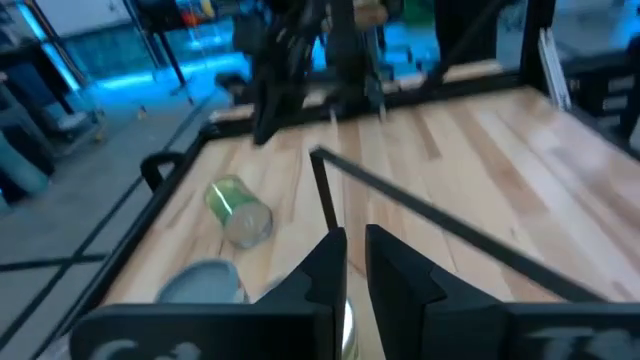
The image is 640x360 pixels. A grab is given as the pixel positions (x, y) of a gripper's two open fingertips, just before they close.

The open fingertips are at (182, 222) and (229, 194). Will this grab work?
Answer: No

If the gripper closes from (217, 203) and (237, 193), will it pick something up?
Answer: No

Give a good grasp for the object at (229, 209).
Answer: [[209, 223], [260, 197]]

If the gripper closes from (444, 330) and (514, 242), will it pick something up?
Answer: No

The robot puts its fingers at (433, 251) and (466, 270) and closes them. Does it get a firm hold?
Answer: No

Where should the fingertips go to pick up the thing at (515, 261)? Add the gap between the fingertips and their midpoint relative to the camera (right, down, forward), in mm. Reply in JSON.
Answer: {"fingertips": [[393, 246], [424, 222]], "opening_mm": 29, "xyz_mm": [55, 32, 206]}

